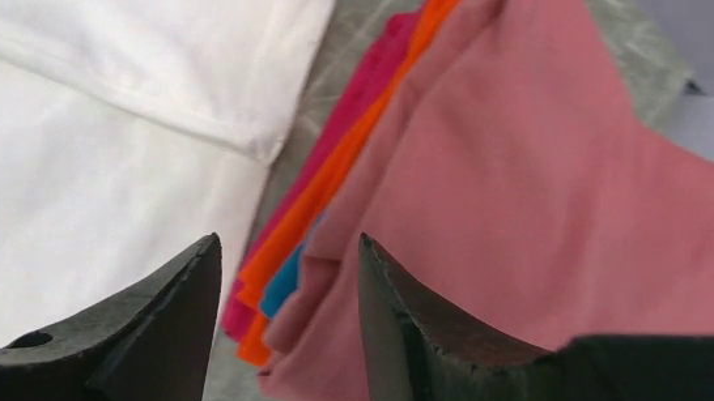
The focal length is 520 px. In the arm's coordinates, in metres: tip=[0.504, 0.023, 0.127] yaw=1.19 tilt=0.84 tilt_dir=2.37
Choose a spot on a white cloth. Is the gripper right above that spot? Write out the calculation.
White cloth: at (93, 60)
Where the gripper would land: (209, 198)
Gap right in the image ~ -0.050 m
Gap up in the image ~ 0.063 m
Image right, in the arm's axes = (cos(yaw), sin(yaw)) = (cos(1.19), sin(1.19)) = (0.372, 0.928)
Image up, in the arm's axes = (-sin(yaw), cos(yaw)) = (-0.928, 0.372)
Move = gap right * image right + gap up * image up = -0.050 * (0.372, 0.928) + 0.063 * (-0.928, 0.372) = (-0.077, -0.023) m
Goal = tip + move = (0.504, 0.023) + (-0.077, -0.023) = (0.427, 0.000) m
Distance to move = sqrt((-0.077)**2 + (-0.023)**2) = 0.080 m
Lined up (within 0.02 m)? 0.080 >= 0.02, so no
